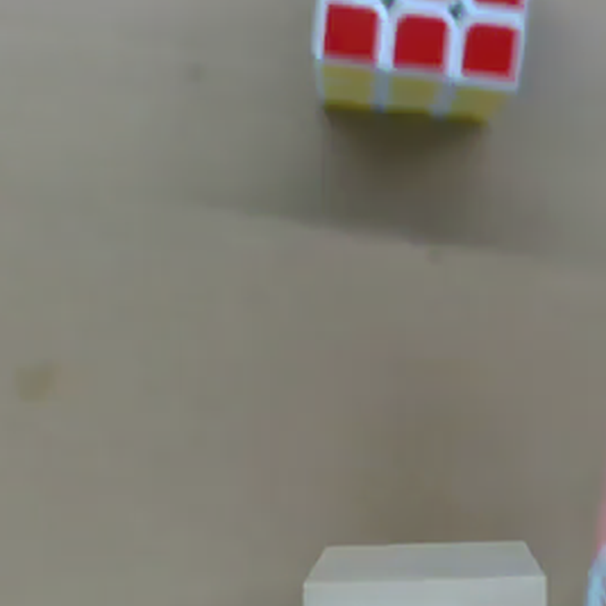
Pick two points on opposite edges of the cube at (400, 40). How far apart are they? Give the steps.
True size ≈ 5.7 cm
Edge pixels: (314, 40), (525, 40)
Apparent size = 525 - 314 = 211 px
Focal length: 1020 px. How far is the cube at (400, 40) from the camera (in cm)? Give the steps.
Distance = focal length * true size / apparent size = 1020 * 5.7 / 211 = 27.6 cm
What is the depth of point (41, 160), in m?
0.320
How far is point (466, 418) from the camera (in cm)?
33.9
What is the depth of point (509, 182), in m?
0.334
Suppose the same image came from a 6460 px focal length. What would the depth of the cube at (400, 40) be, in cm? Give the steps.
Distance = focal length * true size / apparent size = 6460 * 5.7 / 211 = 174.5 cm
